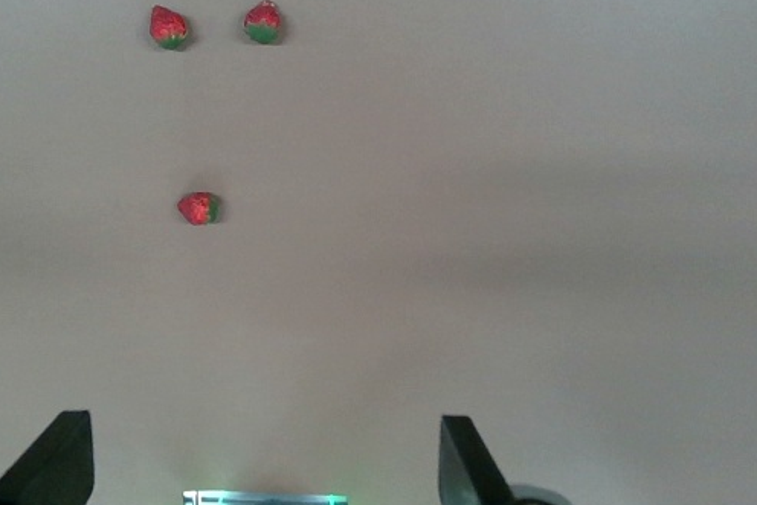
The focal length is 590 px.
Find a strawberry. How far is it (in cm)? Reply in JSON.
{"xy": [264, 22], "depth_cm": 51.0}
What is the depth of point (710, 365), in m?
0.64
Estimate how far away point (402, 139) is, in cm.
56.7
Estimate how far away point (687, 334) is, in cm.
63.2
